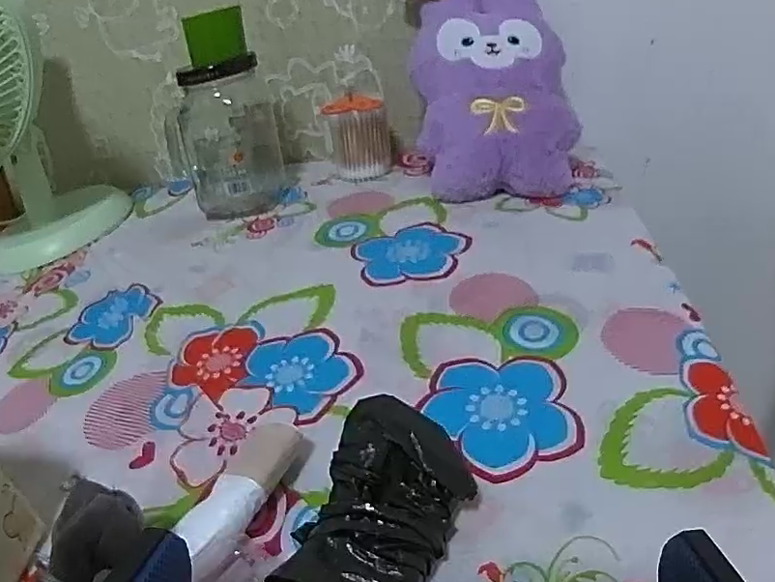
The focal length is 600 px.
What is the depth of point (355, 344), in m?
0.332
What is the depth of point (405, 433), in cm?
21.9
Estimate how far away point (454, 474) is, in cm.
22.1
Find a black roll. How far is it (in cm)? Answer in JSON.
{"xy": [372, 546], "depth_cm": 19.4}
